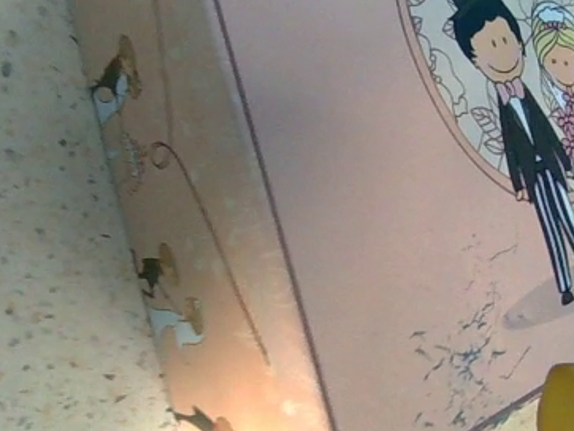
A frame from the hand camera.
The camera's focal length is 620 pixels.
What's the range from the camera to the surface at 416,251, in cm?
15.6 cm or so.
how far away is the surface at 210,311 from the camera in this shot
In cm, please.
16.5 cm from the camera.
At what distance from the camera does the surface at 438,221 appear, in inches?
Close to 6.4 in.
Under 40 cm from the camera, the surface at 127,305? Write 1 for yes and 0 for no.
1
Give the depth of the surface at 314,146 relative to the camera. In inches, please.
5.7 in, roughly.
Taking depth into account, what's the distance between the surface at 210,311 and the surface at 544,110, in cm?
Roughly 12.2 cm in a straight line.
